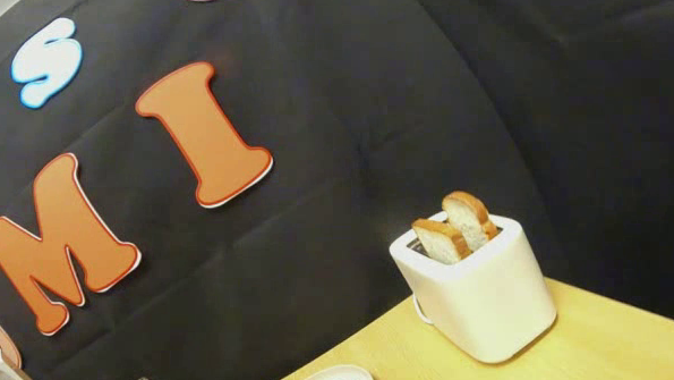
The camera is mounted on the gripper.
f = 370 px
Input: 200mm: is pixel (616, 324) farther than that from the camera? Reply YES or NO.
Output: YES
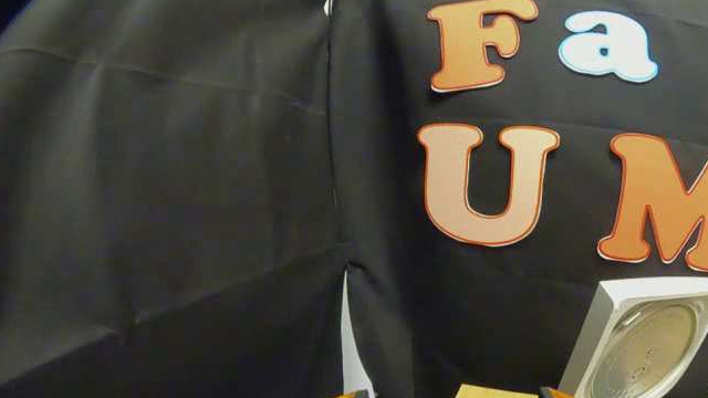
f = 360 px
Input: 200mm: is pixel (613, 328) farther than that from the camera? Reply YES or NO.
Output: YES
